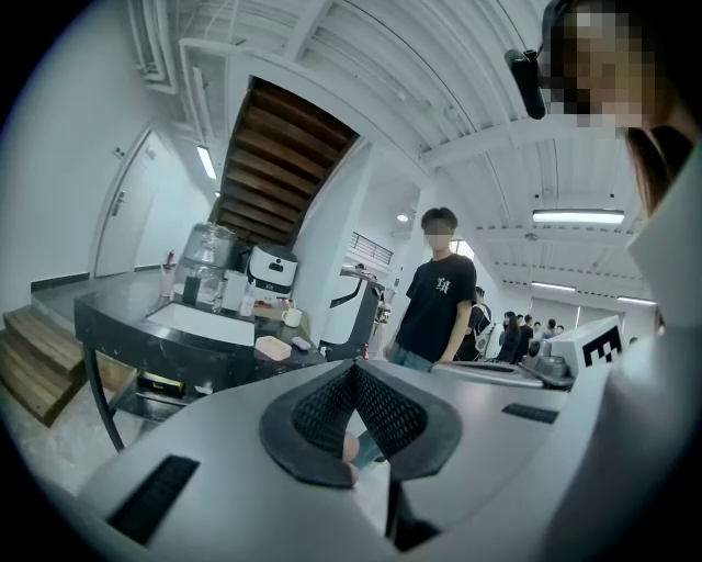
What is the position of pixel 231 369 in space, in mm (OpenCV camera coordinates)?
(-402, 302, 437)

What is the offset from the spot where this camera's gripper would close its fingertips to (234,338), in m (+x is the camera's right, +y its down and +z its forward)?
(-0.474, 0.183, 0.437)

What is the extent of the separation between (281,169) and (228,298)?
5.488 feet

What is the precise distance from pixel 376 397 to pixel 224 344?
2.080 feet

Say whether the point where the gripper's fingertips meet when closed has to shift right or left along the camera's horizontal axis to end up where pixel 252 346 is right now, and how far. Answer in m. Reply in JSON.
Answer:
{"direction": "left", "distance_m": 0.390}

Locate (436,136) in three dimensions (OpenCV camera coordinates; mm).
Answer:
(887, -1520, 1333)

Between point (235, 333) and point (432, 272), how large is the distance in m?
1.057

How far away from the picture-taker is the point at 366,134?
52.57 inches

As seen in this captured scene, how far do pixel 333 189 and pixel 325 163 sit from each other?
35.8cm

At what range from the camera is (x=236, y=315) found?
0.776 meters

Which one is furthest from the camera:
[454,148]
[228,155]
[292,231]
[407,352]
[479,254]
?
[479,254]

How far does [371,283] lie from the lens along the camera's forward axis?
1.926 metres

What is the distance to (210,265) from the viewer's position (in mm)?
1425

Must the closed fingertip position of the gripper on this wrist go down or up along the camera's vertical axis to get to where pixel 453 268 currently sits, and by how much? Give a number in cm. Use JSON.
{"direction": "up", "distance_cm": 10.9}

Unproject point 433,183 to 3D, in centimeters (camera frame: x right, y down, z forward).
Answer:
(100.1, -117.5, 176.7)

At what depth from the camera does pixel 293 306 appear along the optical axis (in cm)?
173.0

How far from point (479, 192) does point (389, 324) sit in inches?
86.31

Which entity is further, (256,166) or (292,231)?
(292,231)

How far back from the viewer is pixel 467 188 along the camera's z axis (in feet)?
6.129

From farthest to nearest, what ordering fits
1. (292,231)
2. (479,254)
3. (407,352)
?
(479,254) → (292,231) → (407,352)

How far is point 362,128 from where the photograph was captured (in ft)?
4.199

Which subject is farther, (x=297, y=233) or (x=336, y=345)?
(x=297, y=233)

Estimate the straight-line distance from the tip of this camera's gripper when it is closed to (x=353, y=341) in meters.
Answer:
1.846

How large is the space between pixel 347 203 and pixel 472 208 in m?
2.136

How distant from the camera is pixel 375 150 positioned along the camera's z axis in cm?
149.0

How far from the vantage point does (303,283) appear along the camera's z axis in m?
1.852
